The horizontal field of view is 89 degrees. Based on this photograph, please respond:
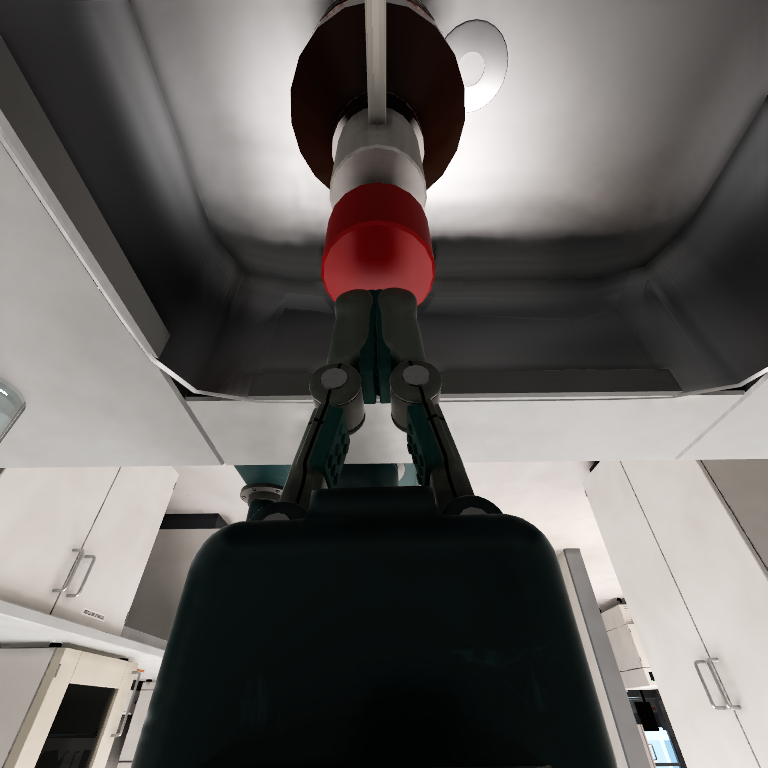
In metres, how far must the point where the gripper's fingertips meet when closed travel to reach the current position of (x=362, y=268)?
0.03

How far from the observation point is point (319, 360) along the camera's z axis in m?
0.41

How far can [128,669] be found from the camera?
180.4 cm

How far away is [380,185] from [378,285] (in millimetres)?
35

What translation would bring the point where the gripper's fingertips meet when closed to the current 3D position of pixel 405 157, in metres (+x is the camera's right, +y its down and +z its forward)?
(0.011, -0.078, 0.043)

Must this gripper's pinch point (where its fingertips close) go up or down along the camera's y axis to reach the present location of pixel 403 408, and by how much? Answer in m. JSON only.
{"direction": "down", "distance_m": 0.022}

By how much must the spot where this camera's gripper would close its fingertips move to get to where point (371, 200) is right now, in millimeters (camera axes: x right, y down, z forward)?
(-2, -45, 12)

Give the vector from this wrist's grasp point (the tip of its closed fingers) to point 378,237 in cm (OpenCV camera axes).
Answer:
(0.0, -3.0, 0.6)

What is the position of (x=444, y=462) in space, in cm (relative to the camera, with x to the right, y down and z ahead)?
(1.3, 1.6, 8.1)

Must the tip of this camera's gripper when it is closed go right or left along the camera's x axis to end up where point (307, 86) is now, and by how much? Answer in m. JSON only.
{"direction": "left", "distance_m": 0.042}

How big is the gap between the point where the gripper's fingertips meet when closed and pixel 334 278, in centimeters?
3.1

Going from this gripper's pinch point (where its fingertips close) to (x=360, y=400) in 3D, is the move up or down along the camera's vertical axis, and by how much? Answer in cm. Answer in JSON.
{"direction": "down", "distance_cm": 2.1}

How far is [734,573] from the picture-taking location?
4.278 ft

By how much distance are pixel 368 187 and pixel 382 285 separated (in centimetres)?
3.5

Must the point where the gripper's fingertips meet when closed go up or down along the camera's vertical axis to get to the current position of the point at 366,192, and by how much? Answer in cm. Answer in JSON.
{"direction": "up", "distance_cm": 5.0}

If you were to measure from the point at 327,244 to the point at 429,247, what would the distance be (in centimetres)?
3.4

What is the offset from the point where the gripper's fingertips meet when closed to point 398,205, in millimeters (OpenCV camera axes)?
(7, -44, 12)

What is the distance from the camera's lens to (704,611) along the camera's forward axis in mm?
1428

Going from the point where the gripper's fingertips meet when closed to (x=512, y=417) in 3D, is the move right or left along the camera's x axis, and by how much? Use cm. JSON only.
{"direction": "right", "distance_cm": 13.3}

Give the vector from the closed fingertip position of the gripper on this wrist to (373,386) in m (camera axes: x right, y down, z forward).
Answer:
(-0.001, 0.017, -0.016)
